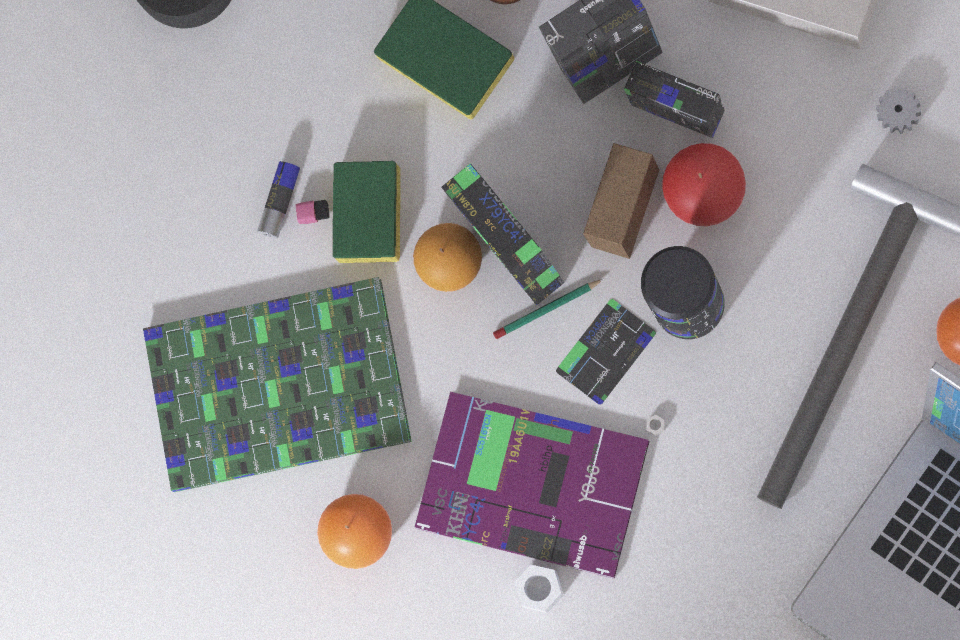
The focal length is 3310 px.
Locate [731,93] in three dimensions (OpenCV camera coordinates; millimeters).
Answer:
(234, -211, 3081)

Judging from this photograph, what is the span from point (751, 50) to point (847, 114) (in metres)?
0.109

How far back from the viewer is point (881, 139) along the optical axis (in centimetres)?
305.3

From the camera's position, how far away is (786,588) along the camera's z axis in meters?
2.998

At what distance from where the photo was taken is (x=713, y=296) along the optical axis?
294.3cm

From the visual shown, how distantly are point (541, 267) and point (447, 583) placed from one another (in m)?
0.312

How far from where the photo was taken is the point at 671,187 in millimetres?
3014

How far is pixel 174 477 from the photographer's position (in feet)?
10.126

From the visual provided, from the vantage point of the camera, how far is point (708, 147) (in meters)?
3.017

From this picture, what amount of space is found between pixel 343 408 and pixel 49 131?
0.402 meters

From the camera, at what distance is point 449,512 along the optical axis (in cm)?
304.6

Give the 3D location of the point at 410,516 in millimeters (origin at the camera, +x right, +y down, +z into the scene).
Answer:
(-64, 182, 3060)

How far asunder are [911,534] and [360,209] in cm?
59.1

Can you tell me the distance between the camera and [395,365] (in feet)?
10.083

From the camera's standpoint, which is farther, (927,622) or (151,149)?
(151,149)
